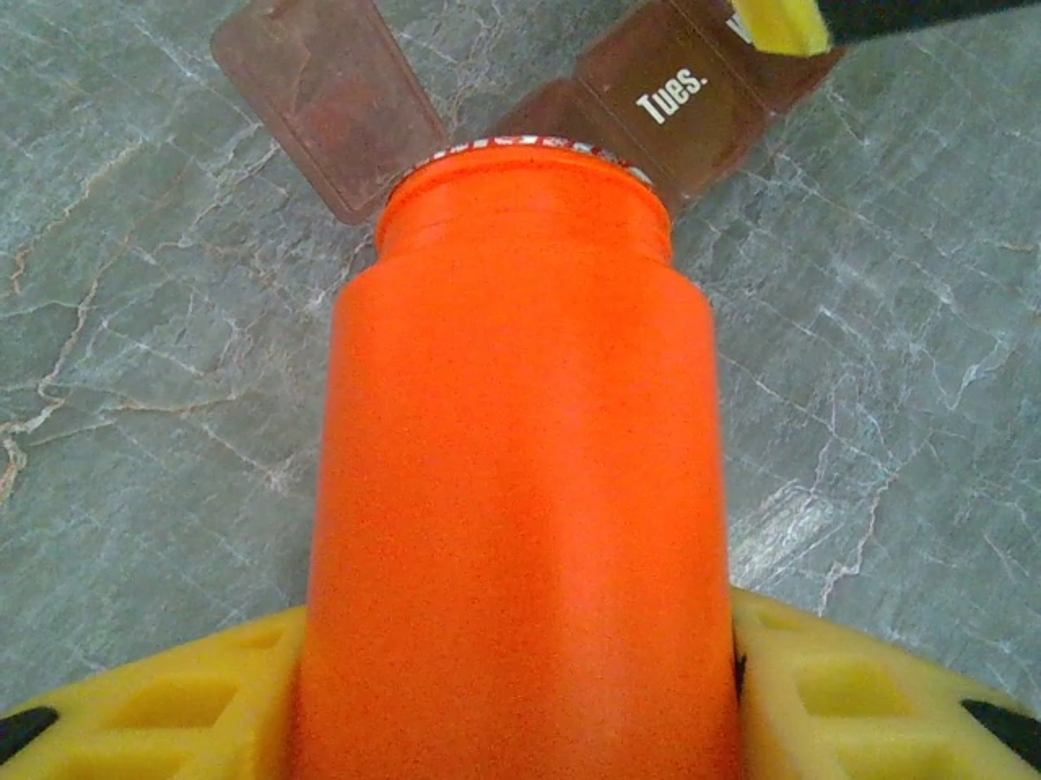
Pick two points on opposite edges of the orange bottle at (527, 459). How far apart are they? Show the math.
Physical size ≈ 4.8 cm
Edge pixels: (322, 459), (721, 459)
Size in pixels = 721 - 322 = 399 px
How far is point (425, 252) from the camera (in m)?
0.071
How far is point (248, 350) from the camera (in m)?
0.139
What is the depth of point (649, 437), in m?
0.069
